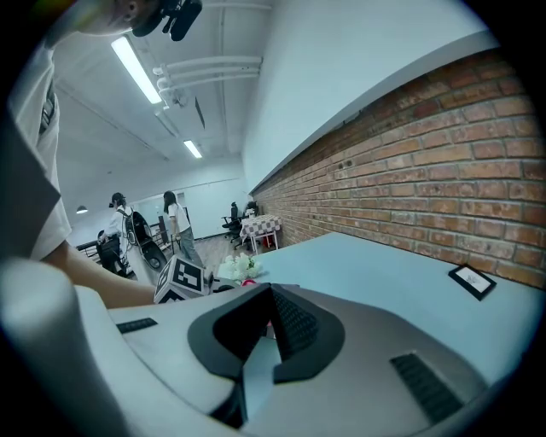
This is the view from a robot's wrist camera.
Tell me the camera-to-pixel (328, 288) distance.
382 mm.
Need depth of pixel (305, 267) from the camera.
535 mm.
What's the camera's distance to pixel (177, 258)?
186 mm.
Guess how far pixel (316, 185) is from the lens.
1005 mm.
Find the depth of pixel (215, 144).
3760 mm.
